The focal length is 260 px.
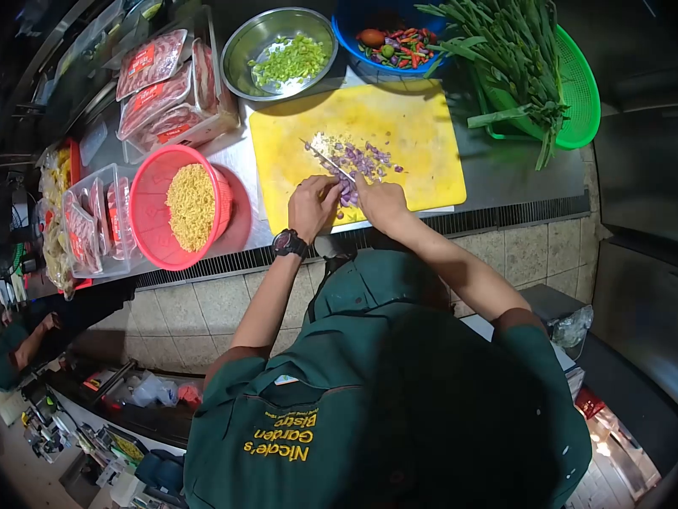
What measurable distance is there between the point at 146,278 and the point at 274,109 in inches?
63.15

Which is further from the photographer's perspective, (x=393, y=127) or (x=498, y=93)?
(x=393, y=127)

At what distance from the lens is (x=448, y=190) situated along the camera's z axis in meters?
0.524

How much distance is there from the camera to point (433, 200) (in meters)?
0.531

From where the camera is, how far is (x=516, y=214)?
1.282 meters

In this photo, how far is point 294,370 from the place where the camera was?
265 mm

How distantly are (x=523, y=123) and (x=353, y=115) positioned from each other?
36.4cm

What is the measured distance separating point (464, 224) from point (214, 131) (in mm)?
1283

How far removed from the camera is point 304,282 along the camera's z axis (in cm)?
142.3

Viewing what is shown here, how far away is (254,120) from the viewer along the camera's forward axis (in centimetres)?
51.1

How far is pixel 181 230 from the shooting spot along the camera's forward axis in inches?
20.73

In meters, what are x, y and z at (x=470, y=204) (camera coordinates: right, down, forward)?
(0.308, -0.116, 0.546)

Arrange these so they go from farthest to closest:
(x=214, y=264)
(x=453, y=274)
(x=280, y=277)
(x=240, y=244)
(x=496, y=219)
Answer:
(x=214, y=264)
(x=496, y=219)
(x=240, y=244)
(x=280, y=277)
(x=453, y=274)

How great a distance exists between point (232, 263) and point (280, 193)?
105.6 centimetres

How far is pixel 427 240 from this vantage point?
1.268ft

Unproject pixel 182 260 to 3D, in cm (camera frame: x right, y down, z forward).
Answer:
(-34.3, 1.3, 49.9)

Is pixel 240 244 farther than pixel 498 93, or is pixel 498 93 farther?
pixel 240 244

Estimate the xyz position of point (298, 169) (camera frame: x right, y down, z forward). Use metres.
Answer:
(-0.088, -0.182, 0.532)

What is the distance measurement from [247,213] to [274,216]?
70 millimetres

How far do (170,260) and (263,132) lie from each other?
1.165 feet

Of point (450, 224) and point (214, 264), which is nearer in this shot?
point (450, 224)

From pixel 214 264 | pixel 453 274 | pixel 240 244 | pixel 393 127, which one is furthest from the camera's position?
pixel 214 264

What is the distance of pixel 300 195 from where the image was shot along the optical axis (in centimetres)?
46.2
